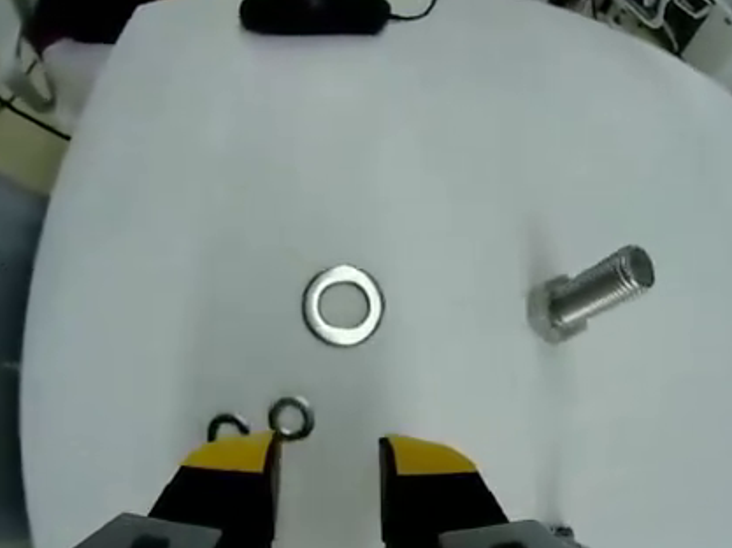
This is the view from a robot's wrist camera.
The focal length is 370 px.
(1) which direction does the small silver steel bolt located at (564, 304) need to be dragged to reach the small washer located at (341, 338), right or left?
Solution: Left
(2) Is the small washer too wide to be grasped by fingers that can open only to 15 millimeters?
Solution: Yep
